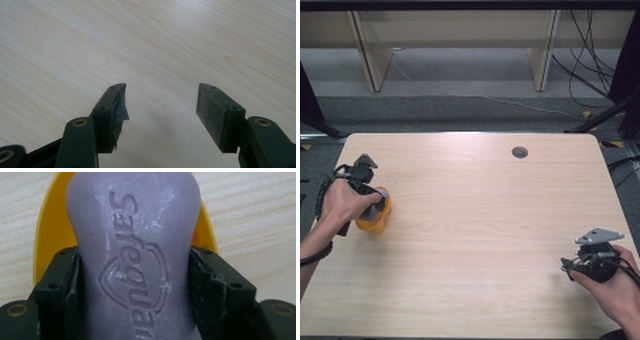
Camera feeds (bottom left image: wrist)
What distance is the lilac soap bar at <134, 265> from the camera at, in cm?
Close to 7.7 centimetres.

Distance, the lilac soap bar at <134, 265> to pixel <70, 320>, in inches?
My estimate is 1.0 inches.

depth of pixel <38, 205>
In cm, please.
Close to 15.2 centimetres.

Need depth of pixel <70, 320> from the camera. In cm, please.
Depth: 7.2 centimetres.

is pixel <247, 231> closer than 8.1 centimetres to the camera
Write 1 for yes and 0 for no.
0

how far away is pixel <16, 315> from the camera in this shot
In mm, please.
I'd say 62 millimetres.

